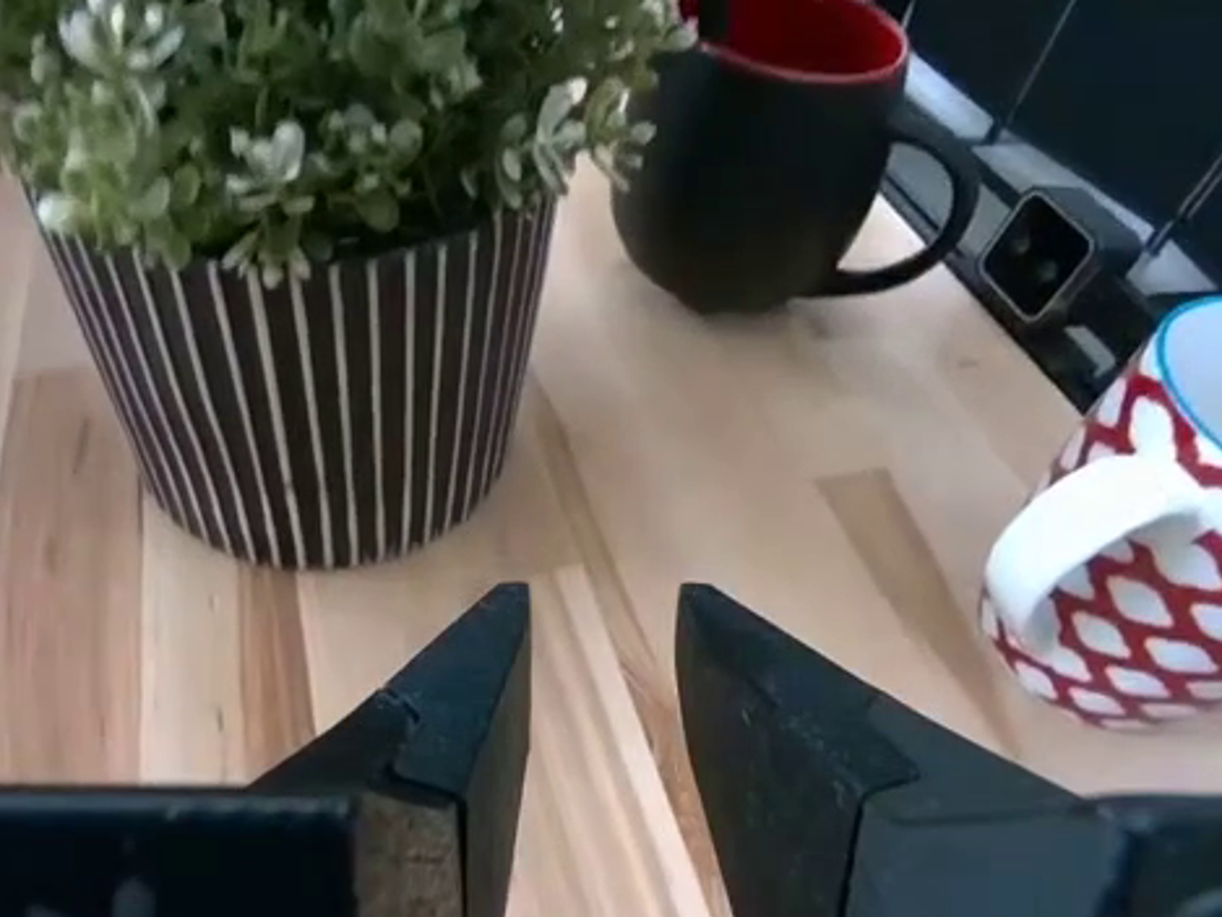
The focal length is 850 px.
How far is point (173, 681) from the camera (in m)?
0.232
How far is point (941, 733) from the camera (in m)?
0.067
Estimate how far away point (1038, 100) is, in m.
2.294
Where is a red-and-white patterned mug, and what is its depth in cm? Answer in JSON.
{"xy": [1184, 524], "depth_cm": 19.1}
